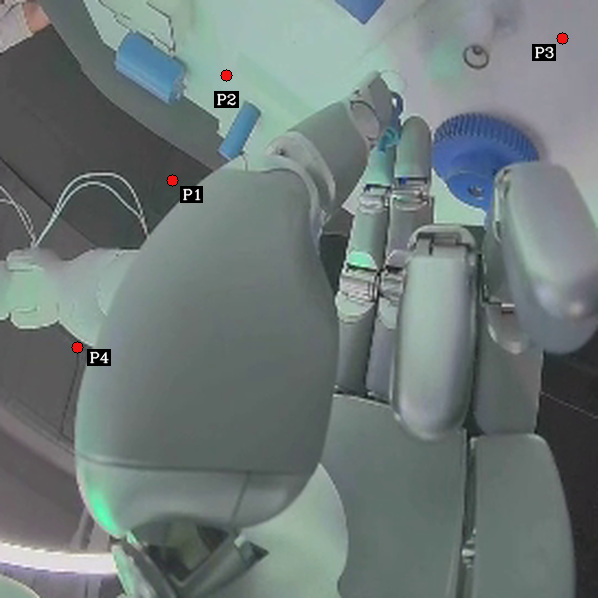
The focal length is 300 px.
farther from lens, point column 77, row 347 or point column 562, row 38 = point column 77, row 347
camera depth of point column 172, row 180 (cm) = 126
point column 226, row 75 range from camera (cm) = 19
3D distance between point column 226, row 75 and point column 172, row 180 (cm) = 123
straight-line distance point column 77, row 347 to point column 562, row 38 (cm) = 161
